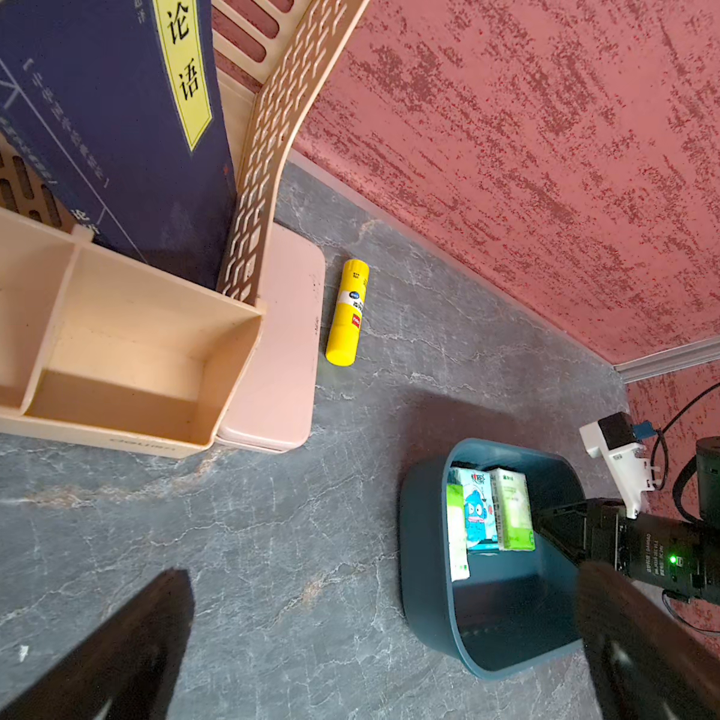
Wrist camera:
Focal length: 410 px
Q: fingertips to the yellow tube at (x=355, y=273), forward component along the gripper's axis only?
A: 12 inches
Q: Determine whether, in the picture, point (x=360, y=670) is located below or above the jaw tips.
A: Below
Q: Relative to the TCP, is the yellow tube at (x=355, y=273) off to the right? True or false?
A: False
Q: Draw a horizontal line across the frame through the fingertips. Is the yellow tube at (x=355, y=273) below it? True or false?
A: False
